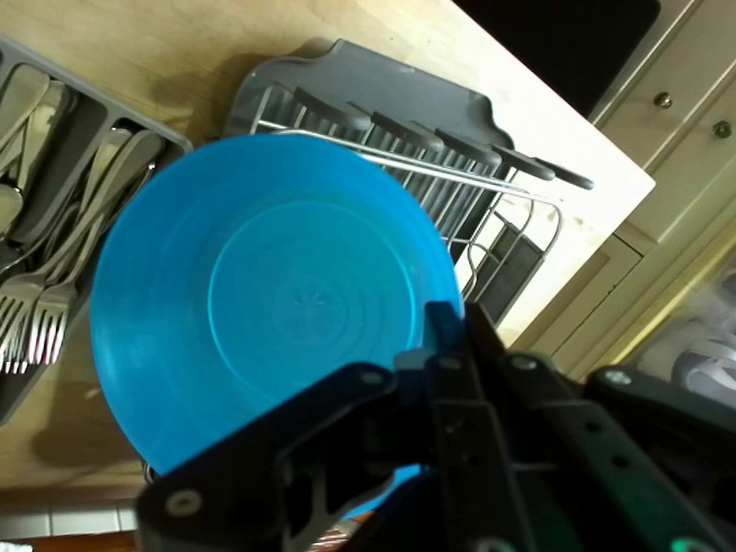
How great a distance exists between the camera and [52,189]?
0.385 meters

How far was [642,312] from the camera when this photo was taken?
111.1 cm

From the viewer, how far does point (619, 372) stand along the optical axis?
12.3 cm

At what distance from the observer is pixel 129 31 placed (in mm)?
366

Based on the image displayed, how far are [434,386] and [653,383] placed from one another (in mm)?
47

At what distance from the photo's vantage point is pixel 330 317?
20.9cm

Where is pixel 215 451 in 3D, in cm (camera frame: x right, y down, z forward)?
(-2.6, 3.0, 9.5)

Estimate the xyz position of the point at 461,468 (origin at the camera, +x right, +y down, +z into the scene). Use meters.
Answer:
(0.014, 0.029, 0.087)

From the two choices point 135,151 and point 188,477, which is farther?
point 135,151

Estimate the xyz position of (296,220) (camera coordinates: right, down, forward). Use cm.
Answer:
(-2.6, -2.0, 19.9)

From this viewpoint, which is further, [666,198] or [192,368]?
[666,198]

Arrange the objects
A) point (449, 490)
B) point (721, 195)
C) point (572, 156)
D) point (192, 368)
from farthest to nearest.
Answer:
1. point (721, 195)
2. point (572, 156)
3. point (192, 368)
4. point (449, 490)

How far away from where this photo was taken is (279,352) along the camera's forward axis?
21.1cm

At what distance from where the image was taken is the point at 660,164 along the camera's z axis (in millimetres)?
1132

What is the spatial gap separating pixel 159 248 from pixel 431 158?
0.301 meters

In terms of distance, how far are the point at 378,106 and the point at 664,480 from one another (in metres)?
0.414

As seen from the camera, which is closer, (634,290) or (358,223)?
(358,223)

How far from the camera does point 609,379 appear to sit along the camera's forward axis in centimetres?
12.1

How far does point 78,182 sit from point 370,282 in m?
0.290

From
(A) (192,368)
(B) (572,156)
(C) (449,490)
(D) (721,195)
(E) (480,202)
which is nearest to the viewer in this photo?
(C) (449,490)

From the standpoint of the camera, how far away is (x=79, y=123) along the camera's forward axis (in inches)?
14.44

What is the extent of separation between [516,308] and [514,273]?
0.244 metres

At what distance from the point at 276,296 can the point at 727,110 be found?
3.759 ft
